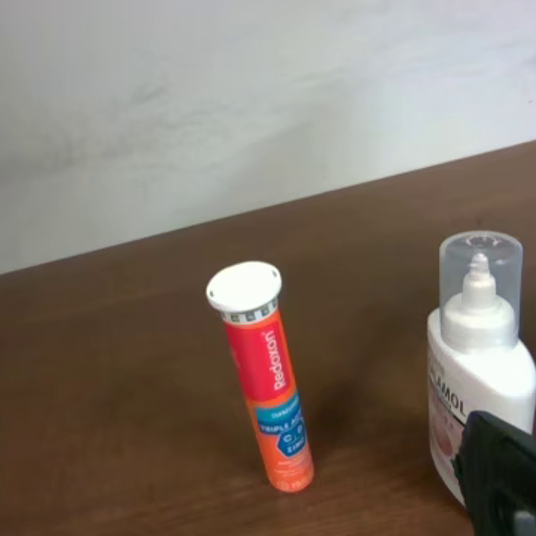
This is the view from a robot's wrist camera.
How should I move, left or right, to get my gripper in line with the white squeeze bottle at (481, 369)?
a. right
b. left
a. right

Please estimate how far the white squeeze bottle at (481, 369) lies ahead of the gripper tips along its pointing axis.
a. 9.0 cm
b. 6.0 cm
a. 9.0 cm

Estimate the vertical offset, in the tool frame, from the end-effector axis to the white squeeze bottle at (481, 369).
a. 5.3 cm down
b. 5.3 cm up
a. 5.3 cm down

